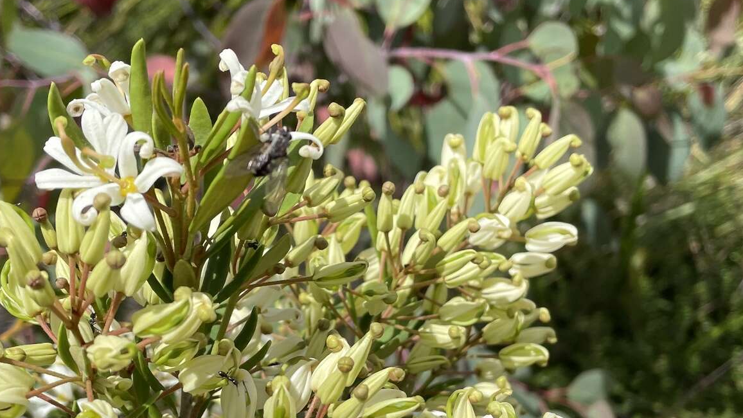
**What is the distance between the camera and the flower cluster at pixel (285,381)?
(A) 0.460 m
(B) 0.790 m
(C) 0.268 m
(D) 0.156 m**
C

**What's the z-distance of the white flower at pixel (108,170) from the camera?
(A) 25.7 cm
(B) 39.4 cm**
A

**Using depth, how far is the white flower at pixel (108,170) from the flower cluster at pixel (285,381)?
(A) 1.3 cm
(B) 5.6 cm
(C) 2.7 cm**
B

